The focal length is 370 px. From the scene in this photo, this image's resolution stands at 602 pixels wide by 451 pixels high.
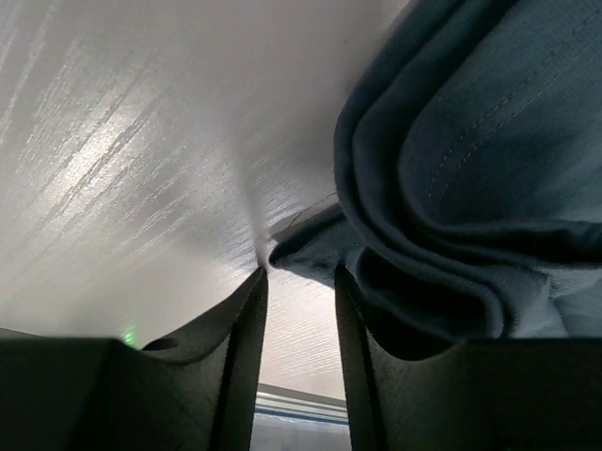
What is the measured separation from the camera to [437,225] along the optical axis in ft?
0.285

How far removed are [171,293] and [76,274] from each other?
38mm

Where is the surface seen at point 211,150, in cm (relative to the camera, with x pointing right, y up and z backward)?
(-2.4, 2.0, -9.6)

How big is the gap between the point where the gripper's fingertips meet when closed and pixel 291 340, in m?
0.088

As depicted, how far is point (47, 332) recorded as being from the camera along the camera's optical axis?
19.9cm

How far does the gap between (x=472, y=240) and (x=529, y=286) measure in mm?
17

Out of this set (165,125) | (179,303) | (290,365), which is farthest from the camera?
(290,365)

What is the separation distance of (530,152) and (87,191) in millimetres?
121

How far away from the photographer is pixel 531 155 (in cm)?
9.0

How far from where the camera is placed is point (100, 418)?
0.115 ft

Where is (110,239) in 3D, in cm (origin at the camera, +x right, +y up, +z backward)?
(-6.7, -0.4, -12.7)

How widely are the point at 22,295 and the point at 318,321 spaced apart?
0.139 m

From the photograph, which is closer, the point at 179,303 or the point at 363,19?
the point at 363,19

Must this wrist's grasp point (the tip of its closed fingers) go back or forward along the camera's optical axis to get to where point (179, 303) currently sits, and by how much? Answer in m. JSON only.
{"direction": "forward", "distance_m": 0.023}

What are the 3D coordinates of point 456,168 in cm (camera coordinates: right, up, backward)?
(3.9, 1.5, -9.3)

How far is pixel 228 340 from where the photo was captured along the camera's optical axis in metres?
0.077

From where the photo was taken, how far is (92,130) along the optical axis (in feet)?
0.291

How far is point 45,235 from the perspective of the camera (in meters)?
0.124

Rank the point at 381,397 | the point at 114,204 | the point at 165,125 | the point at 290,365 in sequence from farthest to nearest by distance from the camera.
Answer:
the point at 290,365, the point at 114,204, the point at 165,125, the point at 381,397

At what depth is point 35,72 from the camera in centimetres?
7.6

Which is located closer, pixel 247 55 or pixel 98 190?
pixel 247 55

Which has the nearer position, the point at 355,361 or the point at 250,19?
the point at 250,19

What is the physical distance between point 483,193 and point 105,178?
10.4 cm

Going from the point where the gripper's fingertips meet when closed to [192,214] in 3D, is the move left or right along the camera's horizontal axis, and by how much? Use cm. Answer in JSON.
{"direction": "left", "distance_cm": 3.4}

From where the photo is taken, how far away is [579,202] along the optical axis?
10.3 centimetres

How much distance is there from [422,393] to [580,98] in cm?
7.1

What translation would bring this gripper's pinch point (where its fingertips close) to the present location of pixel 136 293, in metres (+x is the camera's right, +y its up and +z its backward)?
(-0.073, -0.011, -0.013)
